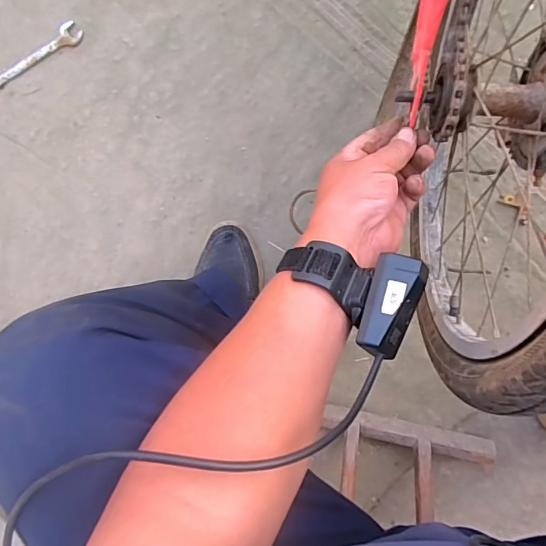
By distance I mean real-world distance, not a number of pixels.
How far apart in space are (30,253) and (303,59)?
53.9 centimetres

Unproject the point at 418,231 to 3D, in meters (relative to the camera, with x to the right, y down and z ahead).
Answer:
(0.180, -0.052, 0.555)

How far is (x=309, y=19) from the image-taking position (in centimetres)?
64.2

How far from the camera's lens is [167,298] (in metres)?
0.48

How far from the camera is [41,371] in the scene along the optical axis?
262mm

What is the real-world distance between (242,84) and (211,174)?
0.14 m

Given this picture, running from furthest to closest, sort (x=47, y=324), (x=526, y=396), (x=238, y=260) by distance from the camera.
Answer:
1. (x=238, y=260)
2. (x=47, y=324)
3. (x=526, y=396)

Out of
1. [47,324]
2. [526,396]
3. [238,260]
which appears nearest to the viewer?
[526,396]

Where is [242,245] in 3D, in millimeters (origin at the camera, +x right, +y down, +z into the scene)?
(-47, -43, 687)

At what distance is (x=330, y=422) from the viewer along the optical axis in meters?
0.71

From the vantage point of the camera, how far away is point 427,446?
2.285 feet

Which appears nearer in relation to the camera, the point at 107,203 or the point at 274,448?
the point at 274,448

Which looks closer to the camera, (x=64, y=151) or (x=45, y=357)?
(x=45, y=357)

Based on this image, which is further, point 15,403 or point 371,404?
point 371,404

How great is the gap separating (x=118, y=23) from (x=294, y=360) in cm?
62.1

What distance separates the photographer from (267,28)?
2.129ft

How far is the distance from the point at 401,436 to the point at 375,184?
50.4cm

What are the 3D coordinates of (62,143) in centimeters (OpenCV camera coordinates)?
(-33.5, -20.7, 69.6)

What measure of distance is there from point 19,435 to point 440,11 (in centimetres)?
39.9

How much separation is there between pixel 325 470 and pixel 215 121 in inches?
23.13

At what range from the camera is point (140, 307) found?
0.40 meters

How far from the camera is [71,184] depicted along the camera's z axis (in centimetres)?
71.4

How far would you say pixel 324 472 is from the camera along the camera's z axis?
748 mm
